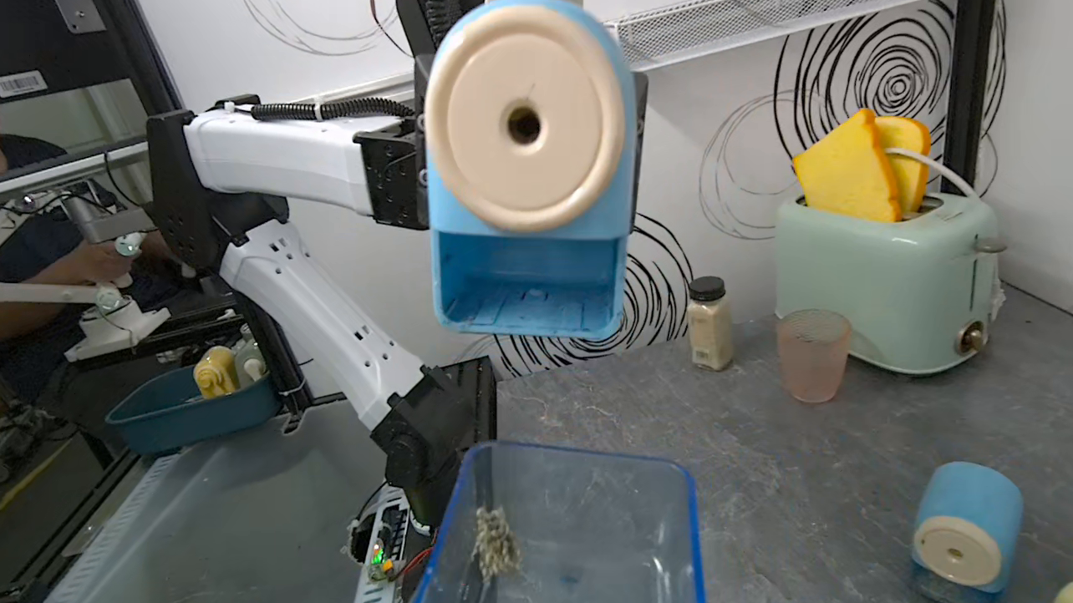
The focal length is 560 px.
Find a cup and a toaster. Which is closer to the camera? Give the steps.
Cup: at (812, 334), depth ≈ 63.4 cm
Toaster: at (907, 276), depth ≈ 57.2 cm
Depths: 57.2 < 63.4
Closer to the camera: toaster
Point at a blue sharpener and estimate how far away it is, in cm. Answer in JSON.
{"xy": [968, 519], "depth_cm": 37.2}
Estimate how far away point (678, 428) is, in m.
0.644
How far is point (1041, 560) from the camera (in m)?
0.425
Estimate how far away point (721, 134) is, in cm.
77.5
